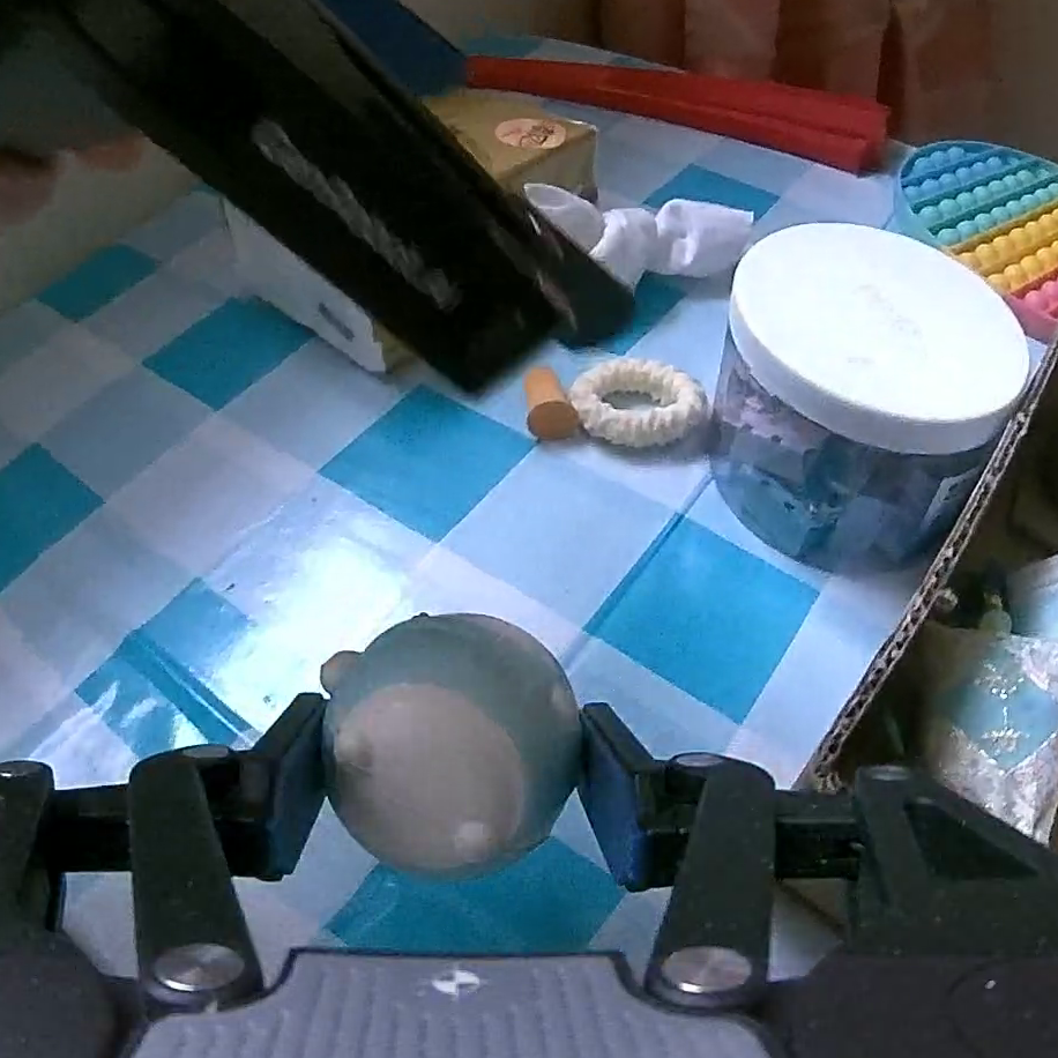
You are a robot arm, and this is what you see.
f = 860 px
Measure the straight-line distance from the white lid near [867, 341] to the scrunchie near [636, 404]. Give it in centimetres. roughly 10.0cm
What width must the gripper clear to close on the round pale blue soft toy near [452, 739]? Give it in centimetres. Probably around 3.7cm.
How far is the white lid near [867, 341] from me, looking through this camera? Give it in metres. I'd estimate 0.225m.
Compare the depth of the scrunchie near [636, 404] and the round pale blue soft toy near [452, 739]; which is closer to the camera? Closer: the round pale blue soft toy
